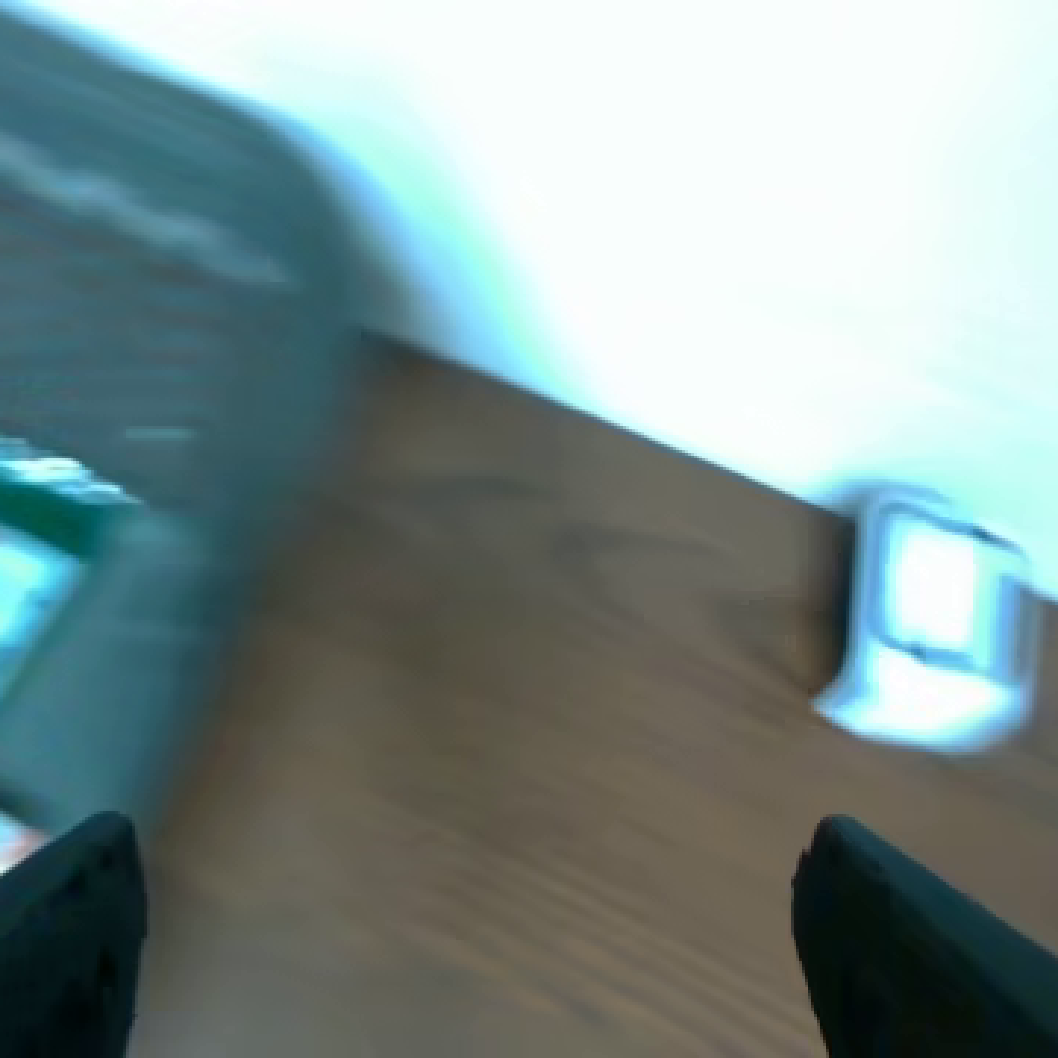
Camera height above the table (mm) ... 504
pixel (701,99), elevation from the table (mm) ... 238
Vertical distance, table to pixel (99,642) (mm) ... 38
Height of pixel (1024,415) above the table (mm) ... 139
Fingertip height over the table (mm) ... 405
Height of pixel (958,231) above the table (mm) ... 225
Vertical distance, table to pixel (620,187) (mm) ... 177
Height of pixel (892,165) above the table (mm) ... 243
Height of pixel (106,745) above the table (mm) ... 36
